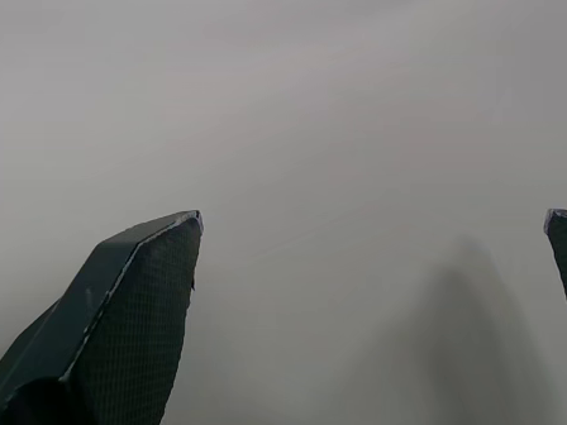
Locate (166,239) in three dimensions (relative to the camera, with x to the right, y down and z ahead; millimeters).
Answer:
(-19, 4, 85)

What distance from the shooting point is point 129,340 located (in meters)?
0.071

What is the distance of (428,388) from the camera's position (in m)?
0.096

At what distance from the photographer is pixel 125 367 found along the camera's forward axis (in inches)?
2.76

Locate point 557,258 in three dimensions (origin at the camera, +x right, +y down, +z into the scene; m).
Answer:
(0.054, 0.009, 0.094)

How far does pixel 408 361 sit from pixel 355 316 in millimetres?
14

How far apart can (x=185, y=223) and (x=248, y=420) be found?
0.037 metres

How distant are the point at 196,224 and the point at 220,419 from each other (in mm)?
35

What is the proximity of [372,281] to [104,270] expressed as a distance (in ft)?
0.193

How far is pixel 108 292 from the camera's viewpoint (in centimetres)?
6.8

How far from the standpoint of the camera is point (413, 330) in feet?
0.338

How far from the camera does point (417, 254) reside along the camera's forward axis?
0.373 ft

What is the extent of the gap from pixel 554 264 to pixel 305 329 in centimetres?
5.9

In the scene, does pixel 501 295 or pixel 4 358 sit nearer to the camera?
pixel 4 358

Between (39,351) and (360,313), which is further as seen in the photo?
(360,313)

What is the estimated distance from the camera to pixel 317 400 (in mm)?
95

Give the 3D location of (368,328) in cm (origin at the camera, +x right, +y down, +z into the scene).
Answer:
(1.8, 2.4, 10.4)

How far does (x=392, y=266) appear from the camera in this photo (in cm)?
11.2

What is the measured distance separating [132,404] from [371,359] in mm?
48

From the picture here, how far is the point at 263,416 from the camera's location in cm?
9.3
